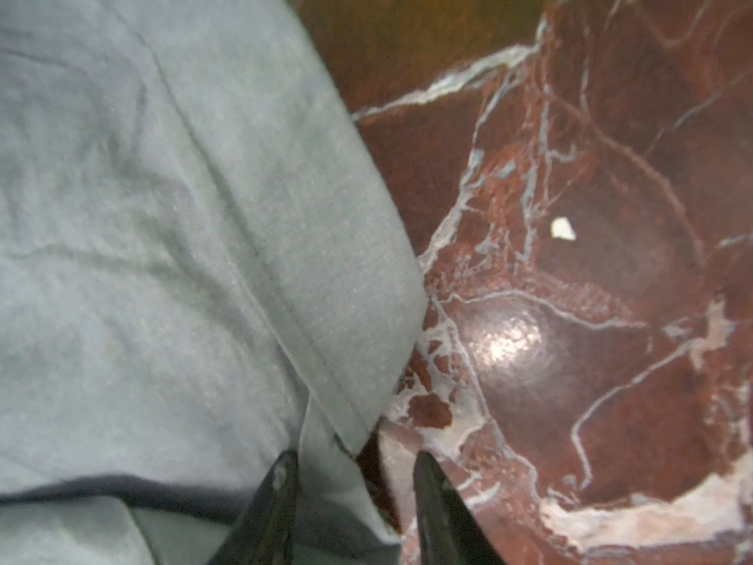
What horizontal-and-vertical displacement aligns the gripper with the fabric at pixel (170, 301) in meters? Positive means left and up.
+0.044, +0.048

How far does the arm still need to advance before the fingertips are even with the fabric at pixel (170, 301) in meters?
0.008

